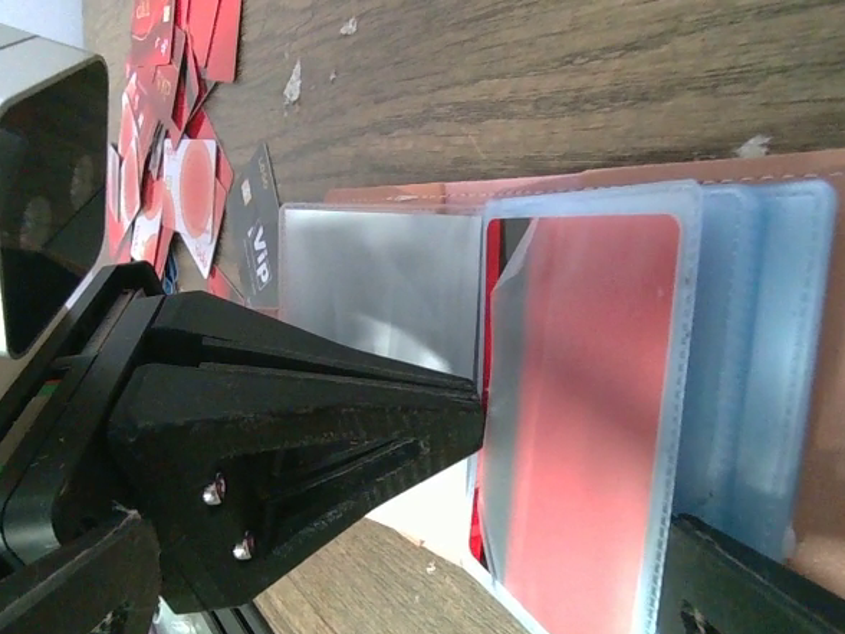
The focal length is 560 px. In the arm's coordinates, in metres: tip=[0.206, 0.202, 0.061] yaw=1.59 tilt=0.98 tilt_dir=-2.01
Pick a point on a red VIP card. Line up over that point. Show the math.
Red VIP card: at (148, 43)
Where the gripper would land: (539, 505)
Offset right in the picture: about -0.309 m
Offset up in the picture: about 0.209 m
Picture right, in the arm's axes = (cos(yaw), sin(yaw)) = (cos(1.59), sin(1.59)) = (-0.019, 1.000)
Picture up, in the arm's axes = (-sin(yaw), cos(yaw)) = (-1.000, -0.019)
Move = offset right * picture right + offset up * picture up = -0.309 * (-0.019, 1.000) + 0.209 * (-1.000, -0.019) = (-0.203, -0.313) m
Target = tip + move = (0.206, 0.202) + (-0.203, -0.313) = (0.003, -0.111) m
Length of the move = sqrt((-0.203)^2 + (-0.313)^2) = 0.373 m
Lined up before moving (within 0.02 m)? 0.373 >= 0.02, so no
